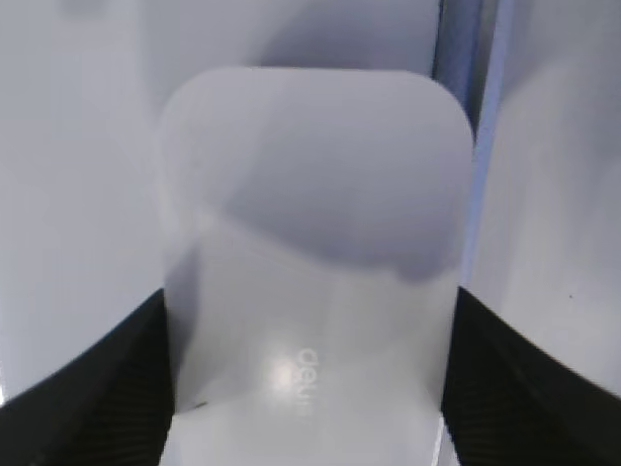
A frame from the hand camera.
I'm checking: the spot at <25, 240> further than 340 millimeters from the camera? Return a boolean.
False

I need to know if the eraser at <311, 221> is closer than 140 millimeters to the camera. Return a boolean.
True

How far off is the spot at <276, 153> from whoever took this picture?
That's 93 millimeters.

Depth order question: does the spot at <404, 347> come after the spot at <87, 186> going away from the camera? Return a boolean.
False

